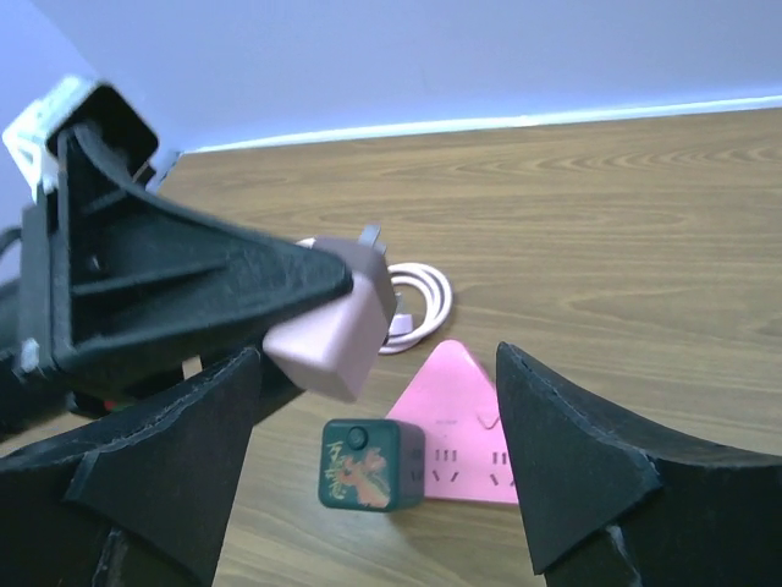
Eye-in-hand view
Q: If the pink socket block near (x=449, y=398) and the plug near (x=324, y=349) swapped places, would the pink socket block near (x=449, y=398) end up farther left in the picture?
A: Yes.
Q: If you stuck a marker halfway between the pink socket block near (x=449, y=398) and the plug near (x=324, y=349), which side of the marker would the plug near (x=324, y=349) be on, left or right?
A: Left.
